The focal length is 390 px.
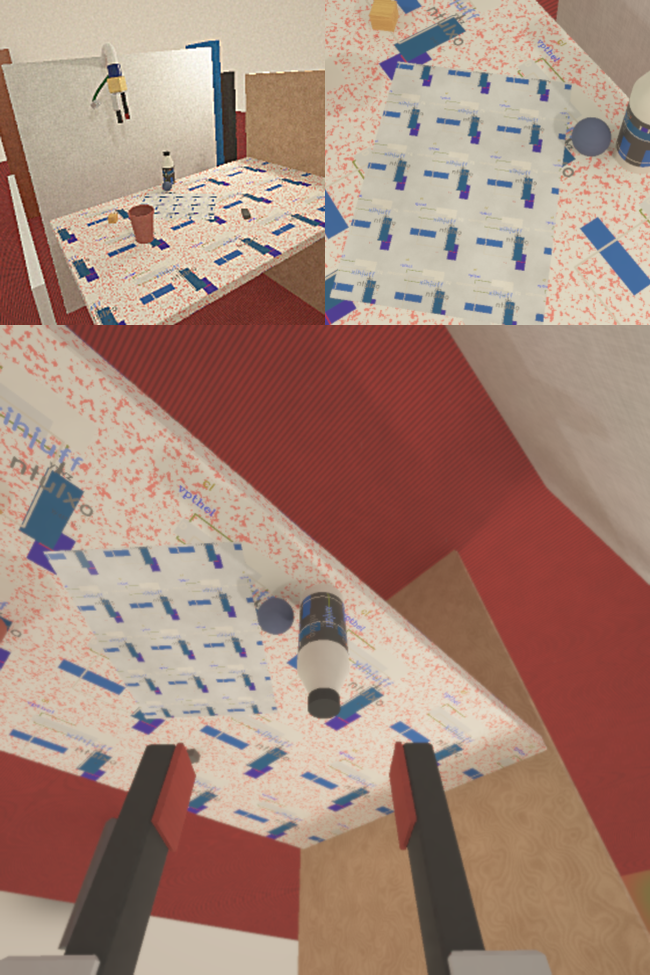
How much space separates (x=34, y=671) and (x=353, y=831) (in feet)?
2.400

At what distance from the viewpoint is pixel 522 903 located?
0.617m

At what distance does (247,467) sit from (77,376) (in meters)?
0.756

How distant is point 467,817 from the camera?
749 millimetres

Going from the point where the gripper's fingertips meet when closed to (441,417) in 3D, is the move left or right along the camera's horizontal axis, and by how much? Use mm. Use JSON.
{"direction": "right", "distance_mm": 293}

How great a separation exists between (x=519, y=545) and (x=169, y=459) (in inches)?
44.13

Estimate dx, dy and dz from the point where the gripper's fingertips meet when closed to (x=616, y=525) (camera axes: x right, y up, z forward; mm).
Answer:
(506, 248, 536)

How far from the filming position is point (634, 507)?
516 millimetres

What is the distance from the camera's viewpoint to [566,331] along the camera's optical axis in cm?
35.4

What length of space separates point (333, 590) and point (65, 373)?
0.295m

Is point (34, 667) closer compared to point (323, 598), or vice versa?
point (323, 598)

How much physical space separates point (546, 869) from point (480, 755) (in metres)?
0.193

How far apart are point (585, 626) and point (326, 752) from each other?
3.990 feet

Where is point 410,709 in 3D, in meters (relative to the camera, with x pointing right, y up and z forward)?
(0.134, -0.094, 0.616)

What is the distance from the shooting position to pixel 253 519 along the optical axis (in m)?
0.394

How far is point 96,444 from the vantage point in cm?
34.3

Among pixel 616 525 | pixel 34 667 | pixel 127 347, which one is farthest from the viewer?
pixel 127 347

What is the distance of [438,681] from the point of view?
571 millimetres

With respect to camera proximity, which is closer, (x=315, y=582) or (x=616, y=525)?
(x=315, y=582)

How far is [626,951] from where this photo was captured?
1.666 feet

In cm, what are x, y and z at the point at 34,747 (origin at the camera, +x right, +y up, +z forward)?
(-49.9, -16.9, 67.5)

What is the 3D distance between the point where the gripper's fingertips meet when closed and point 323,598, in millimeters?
313

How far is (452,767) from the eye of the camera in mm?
745

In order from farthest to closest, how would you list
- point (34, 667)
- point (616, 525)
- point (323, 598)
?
point (616, 525) > point (34, 667) > point (323, 598)

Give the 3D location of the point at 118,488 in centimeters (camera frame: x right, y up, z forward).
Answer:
(-19.6, 15.3, 37.0)

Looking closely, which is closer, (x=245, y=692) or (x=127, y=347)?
(x=245, y=692)
